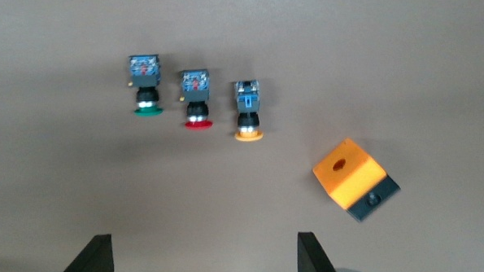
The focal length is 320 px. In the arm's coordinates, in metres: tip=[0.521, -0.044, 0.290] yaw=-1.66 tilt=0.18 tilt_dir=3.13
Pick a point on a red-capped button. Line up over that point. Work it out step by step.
Red-capped button: at (196, 105)
Going straight down, the gripper lands at: (212, 106)
Gap right in the picture ≈ -0.021 m
Gap up in the picture ≈ 0.007 m
Picture right, in the arm's axes = (cos(yaw), sin(yaw)) = (cos(-1.66), sin(-1.66)) = (-0.089, -0.996)
Picture up, in the arm's axes = (-sin(yaw), cos(yaw)) = (0.996, -0.089)
Move = gap right × picture right + gap up × picture up = -0.021 × (-0.089, -0.996) + 0.007 × (0.996, -0.089) = (0.009, 0.020) m
New position = tip + move = (0.521, -0.044) + (0.009, 0.020) = (0.530, -0.024) m
Length of the move = √(0.009² + 0.020²) = 0.022 m
Lined up already (within 0.02 m)? 0.022 ≥ 0.02, so no
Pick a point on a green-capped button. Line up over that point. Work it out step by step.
Green-capped button: at (147, 90)
Going straight down, the gripper lands at: (212, 106)
Gap right in the picture ≈ -0.083 m
Gap up in the picture ≈ 0.028 m
Picture right, in the arm's axes = (cos(yaw), sin(yaw)) = (cos(-1.66), sin(-1.66)) = (-0.089, -0.996)
Picture up, in the arm's axes = (-sin(yaw), cos(yaw)) = (0.996, -0.089)
Move = gap right × picture right + gap up × picture up = -0.083 × (-0.089, -0.996) + 0.028 × (0.996, -0.089) = (0.035, 0.080) m
New position = tip + move = (0.521, -0.044) + (0.035, 0.080) = (0.556, 0.036) m
Length of the move = √(0.035² + 0.080²) = 0.087 m
Lined up already (within 0.02 m)? 0.087 ≥ 0.02, so no
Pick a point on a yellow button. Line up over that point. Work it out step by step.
Yellow button: at (248, 116)
Going straight down, the gripper lands at: (212, 106)
Gap right in the picture ≈ 0.048 m
Gap up in the picture ≈ -0.009 m
Picture right, in the arm's axes = (cos(yaw), sin(yaw)) = (cos(-1.66), sin(-1.66)) = (-0.089, -0.996)
Picture up, in the arm's axes = (-sin(yaw), cos(yaw)) = (0.996, -0.089)
Move = gap right × picture right + gap up × picture up = 0.048 × (-0.089, -0.996) + (-0.009) × (0.996, -0.089) = (-0.013, -0.047) m
New position = tip + move = (0.521, -0.044) + (-0.013, -0.047) = (0.508, -0.091) m
Length of the move = √((-0.013)² + (-0.047)²) = 0.049 m
Lined up already (within 0.02 m)? 0.049 ≥ 0.02, so no
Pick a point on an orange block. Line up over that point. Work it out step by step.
Orange block: at (354, 178)
Going straight down, the gripper lands at: (212, 106)
Gap right in the picture ≈ 0.177 m
Gap up in the picture ≈ -0.079 m
Picture right, in the arm's axes = (cos(yaw), sin(yaw)) = (cos(-1.66), sin(-1.66)) = (-0.089, -0.996)
Picture up, in the arm's axes = (-sin(yaw), cos(yaw)) = (0.996, -0.089)
Move = gap right × picture right + gap up × picture up = 0.177 × (-0.089, -0.996) + (-0.079) × (0.996, -0.089) = (-0.094, -0.169) m
New position = tip + move = (0.521, -0.044) + (-0.094, -0.169) = (0.427, -0.213) m
Length of the move = √((-0.094)² + (-0.169)²) = 0.193 m
Lined up already (within 0.02 m)? 0.193 ≥ 0.02, so no
